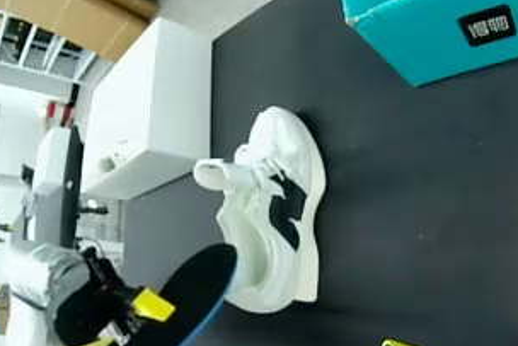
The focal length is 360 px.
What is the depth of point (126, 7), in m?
2.98
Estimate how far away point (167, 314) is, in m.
0.36
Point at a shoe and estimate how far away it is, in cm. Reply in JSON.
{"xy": [275, 179], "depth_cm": 46.1}
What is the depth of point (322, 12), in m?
0.52
